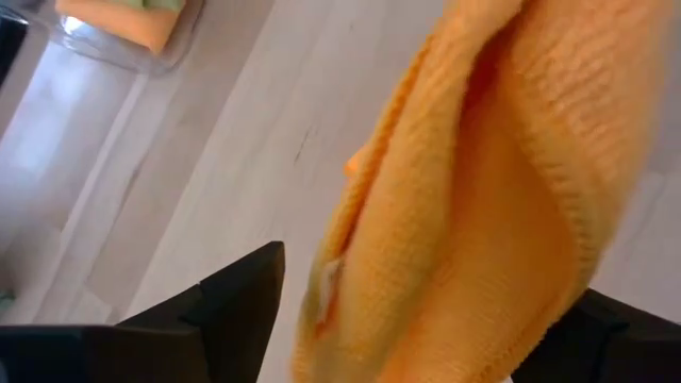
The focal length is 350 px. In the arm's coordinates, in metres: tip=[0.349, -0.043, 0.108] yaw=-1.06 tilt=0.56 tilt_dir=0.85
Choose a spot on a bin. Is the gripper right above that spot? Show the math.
Bin: at (129, 33)
Spot straight below the gripper: (397, 255)
Gap right in the picture ≈ -0.202 m
Gap up in the picture ≈ 0.174 m
Picture right, in the arm's axes = (cos(yaw), sin(yaw)) = (cos(-1.06), sin(-1.06)) = (0.489, -0.872)
Picture up, in the arm's axes = (-sin(yaw), cos(yaw)) = (0.872, 0.489)
Move = gap right * picture right + gap up * picture up = -0.202 * (0.489, -0.872) + 0.174 * (0.872, 0.489) = (0.053, 0.261) m
Goal = tip + move = (0.349, -0.043) + (0.053, 0.261) = (0.402, 0.218) m
Distance to move = sqrt(0.053^2 + 0.261^2) = 0.266 m
Lined up (within 0.02 m)? 0.266 >= 0.02, so no
